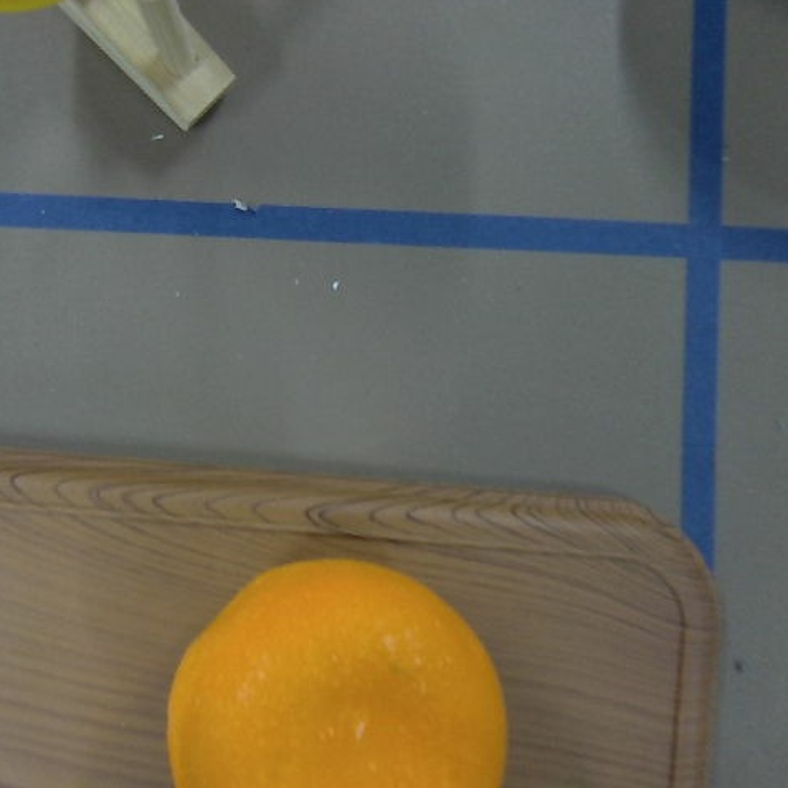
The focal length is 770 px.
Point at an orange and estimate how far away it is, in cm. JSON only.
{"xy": [337, 676], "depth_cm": 15.8}
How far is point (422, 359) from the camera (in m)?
0.223
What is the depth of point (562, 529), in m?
0.211
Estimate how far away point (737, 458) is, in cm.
22.3
